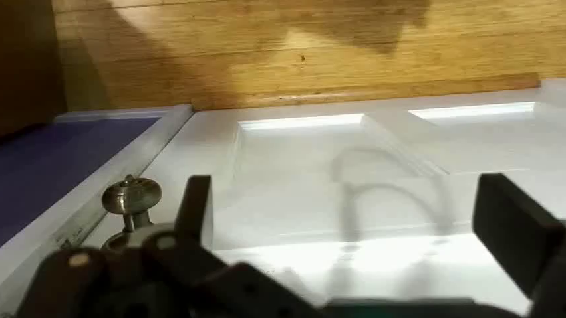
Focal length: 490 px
Tell me how far into the scene the spot at [547, 30] sits, measured from the camera. A rough figure will do. Reply in plain English.

From the lens, the spot at [547, 30] is about 1227 mm away.

Taking the spot at [340, 257] as the closer one, how much farther is the spot at [24, 77]? A rough figure will do. Reply in plain English.

Measured from the camera, the spot at [24, 77] sits behind the spot at [340, 257] by 612 mm.

closer one? the spot at [16, 76] / the spot at [486, 146]
Reply in plain English.

When the spot at [16, 76] and the spot at [486, 146] are compared by distance to the camera, the closer is the spot at [486, 146].

Could you tell me how far apart the spot at [312, 10] and the spot at [24, 77] really are? A rough figure will do. Reply in plain English.

From the spot at [312, 10] to the spot at [24, 77] it is 683 mm.

Estimate depth: the spot at [312, 10]. A rough figure will do. Reply in plain English.

The camera is separated from the spot at [312, 10] by 1197 mm.

what is distance of the spot at [32, 115] to the camera
A rough figure will do. Reply in plain English.

In camera coordinates, the spot at [32, 115] has a depth of 1048 mm.

